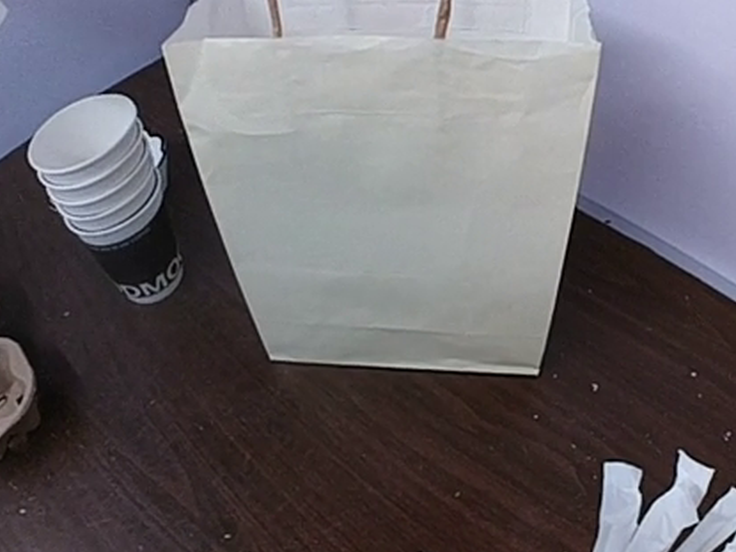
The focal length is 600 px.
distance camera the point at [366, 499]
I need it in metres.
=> Roughly 0.392m
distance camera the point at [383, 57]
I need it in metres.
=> Roughly 0.261m
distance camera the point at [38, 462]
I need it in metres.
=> Roughly 0.431m
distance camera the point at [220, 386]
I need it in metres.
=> Roughly 0.464m
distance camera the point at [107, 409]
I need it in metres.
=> Roughly 0.459m
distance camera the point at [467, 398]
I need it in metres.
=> Roughly 0.435m
